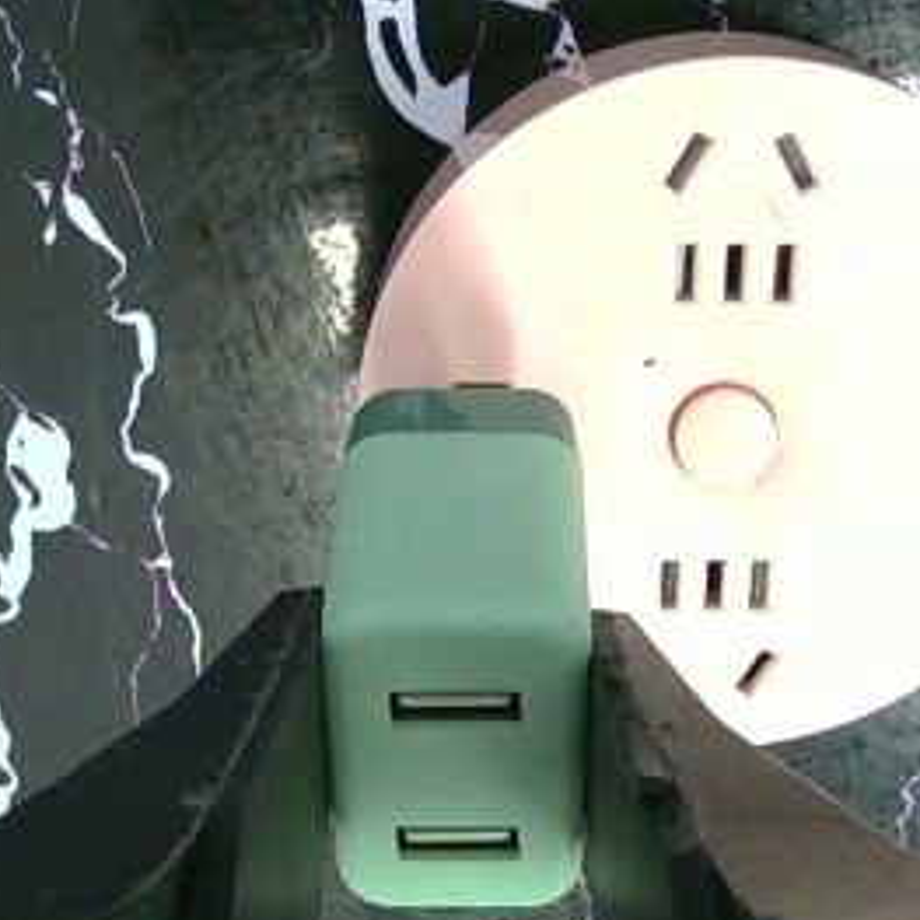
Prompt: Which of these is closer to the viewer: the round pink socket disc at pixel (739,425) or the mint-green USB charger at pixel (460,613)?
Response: Pretty sure it's the mint-green USB charger.

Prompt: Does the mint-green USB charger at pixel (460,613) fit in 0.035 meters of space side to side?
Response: Yes

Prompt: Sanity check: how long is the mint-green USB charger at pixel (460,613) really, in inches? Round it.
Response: I'd guess 2 inches.

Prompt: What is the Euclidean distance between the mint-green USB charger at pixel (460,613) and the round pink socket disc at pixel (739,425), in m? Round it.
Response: Around 0.07 meters.

